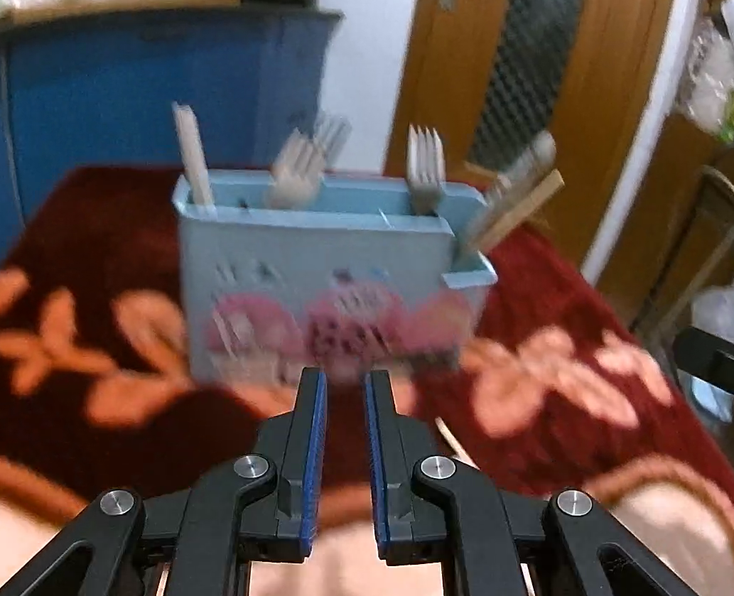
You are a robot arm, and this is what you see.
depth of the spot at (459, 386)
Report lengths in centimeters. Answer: 28.9
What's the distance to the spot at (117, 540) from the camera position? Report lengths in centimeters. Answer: 5.6
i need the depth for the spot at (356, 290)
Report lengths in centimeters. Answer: 23.7
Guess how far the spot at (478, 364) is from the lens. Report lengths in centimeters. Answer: 33.2
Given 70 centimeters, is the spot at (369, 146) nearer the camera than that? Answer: no
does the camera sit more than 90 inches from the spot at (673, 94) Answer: no
